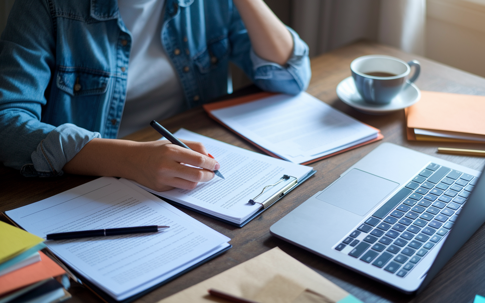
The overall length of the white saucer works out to 14 cm.
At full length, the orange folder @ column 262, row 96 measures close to 32 cm.
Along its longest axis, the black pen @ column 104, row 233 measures 15 cm.
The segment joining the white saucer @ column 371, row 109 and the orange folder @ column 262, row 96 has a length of 20 cm.
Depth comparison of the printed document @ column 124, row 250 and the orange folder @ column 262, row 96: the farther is the orange folder.
